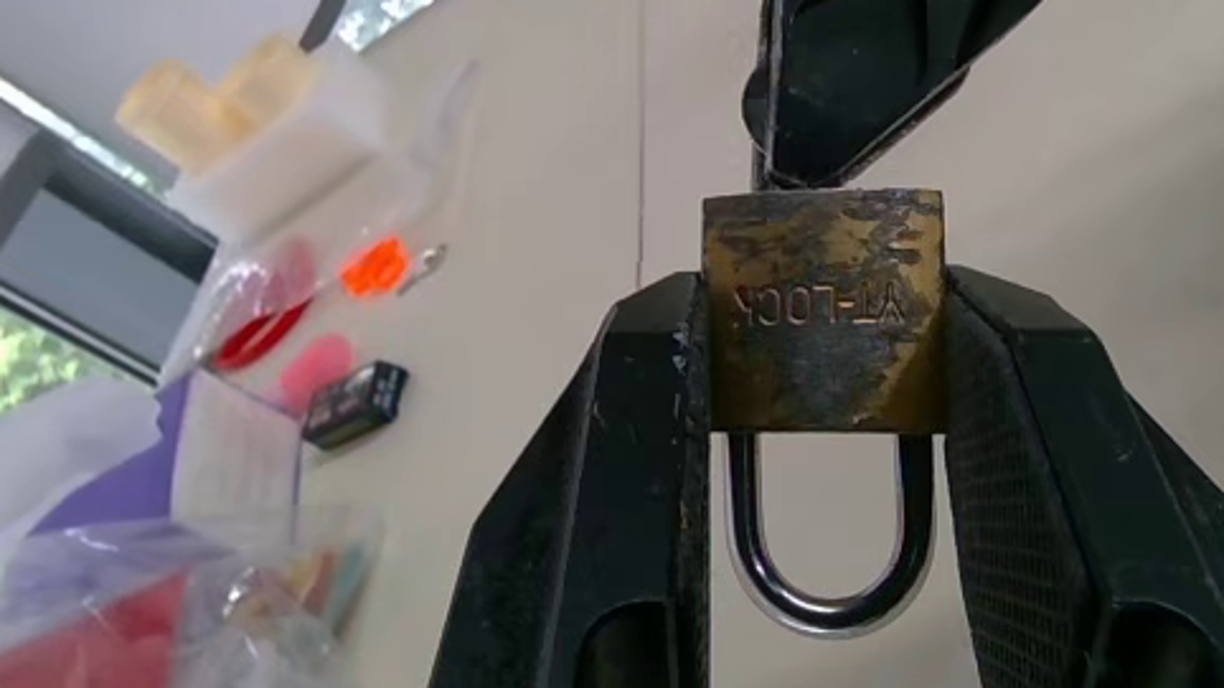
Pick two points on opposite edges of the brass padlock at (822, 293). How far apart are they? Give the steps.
Actual size ≈ 2.3 cm
Edges: (822, 191), (822, 430)
Size in the image = 430 - 191 = 239 px
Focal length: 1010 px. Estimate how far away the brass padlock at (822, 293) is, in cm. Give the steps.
Depth = focal length * actual size / size in the image = 1010 * 2.3 / 239 = 9.7 cm
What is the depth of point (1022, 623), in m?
0.069
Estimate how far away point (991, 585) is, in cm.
7.7
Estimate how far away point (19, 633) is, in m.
0.321
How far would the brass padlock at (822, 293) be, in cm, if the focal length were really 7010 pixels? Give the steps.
Depth = focal length * actual size / size in the image = 7010 * 2.3 / 239 = 67.5 cm
